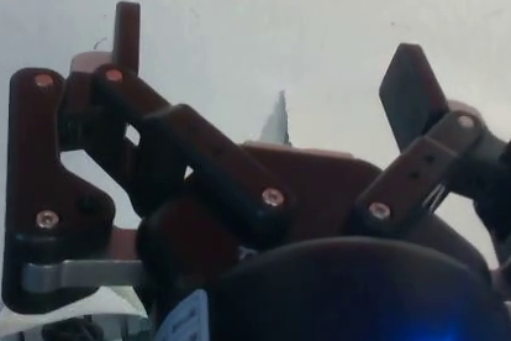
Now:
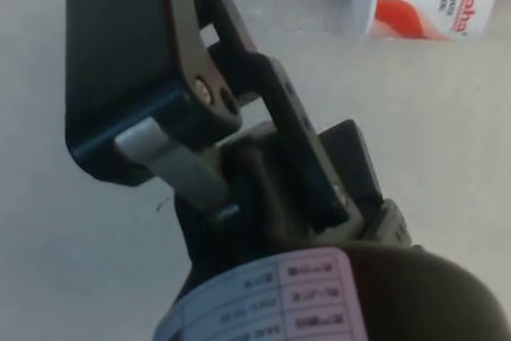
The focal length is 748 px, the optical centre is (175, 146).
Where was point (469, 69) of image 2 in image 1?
out of view
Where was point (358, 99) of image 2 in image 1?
out of view
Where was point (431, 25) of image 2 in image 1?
out of view
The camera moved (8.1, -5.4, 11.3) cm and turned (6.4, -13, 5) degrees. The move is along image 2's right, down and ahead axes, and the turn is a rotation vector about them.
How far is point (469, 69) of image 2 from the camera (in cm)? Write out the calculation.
In image 1: out of view, so can't triangulate
Depth ≈ 39.7 cm
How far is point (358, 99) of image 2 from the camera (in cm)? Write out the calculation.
In image 1: out of view, so can't triangulate
Depth ≈ 41.6 cm
